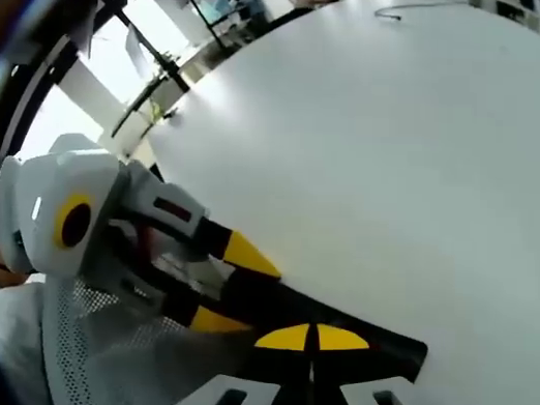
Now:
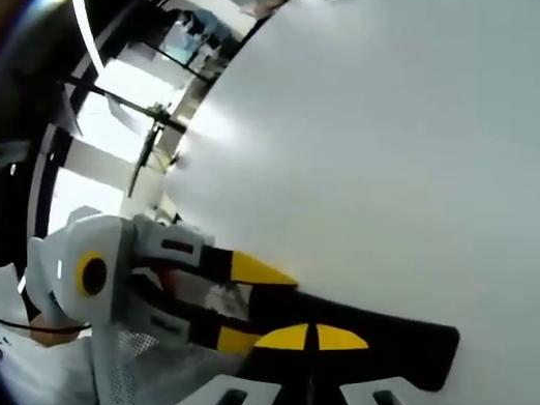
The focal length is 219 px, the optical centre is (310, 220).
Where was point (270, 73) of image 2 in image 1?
[297, 64]
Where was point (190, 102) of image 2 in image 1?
[199, 62]
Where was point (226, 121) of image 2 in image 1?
[236, 94]
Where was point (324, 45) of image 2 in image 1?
[359, 58]
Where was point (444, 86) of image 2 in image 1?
[459, 139]
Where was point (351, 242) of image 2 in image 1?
[341, 248]
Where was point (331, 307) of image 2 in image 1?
[311, 302]
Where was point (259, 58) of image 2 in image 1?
[288, 45]
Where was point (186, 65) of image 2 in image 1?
[211, 26]
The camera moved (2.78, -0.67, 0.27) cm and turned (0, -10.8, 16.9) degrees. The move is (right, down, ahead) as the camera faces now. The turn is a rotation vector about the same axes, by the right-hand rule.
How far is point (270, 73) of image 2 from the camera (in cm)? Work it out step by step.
Match in image 1: (297, 64)
Lens distortion: too large to triangulate
Estimated depth ≈ 32.6 cm
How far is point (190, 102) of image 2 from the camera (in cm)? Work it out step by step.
Match in image 1: (199, 62)
Lens distortion: too large to triangulate
Estimated depth ≈ 185.2 cm
